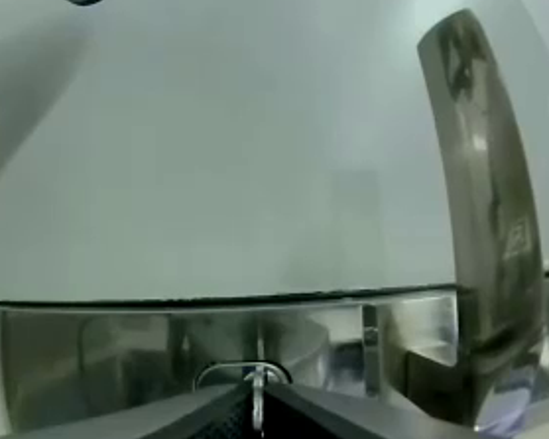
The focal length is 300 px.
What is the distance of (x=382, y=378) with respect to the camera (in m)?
0.118

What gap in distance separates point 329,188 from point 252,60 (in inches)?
3.34

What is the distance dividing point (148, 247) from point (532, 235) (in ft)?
0.486

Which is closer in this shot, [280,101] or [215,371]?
[215,371]

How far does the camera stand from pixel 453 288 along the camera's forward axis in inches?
5.42

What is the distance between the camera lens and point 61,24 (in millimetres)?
161

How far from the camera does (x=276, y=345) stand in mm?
120

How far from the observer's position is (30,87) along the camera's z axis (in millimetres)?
150

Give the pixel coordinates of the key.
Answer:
(254,392)

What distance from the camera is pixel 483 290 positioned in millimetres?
76

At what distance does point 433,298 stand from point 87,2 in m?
0.230

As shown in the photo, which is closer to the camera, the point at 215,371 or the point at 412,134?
the point at 215,371

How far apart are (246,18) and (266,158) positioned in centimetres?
9.5

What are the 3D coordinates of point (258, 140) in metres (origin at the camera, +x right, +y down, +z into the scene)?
(-0.008, -0.040, 0.148)

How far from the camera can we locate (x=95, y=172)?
0.141m

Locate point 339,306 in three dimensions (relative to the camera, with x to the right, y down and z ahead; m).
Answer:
(0.029, 0.038, 0.126)

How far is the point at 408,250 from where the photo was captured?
14.1cm

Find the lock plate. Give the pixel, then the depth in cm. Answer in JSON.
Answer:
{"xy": [101, 359], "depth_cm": 11.6}

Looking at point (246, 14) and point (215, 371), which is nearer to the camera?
point (215, 371)
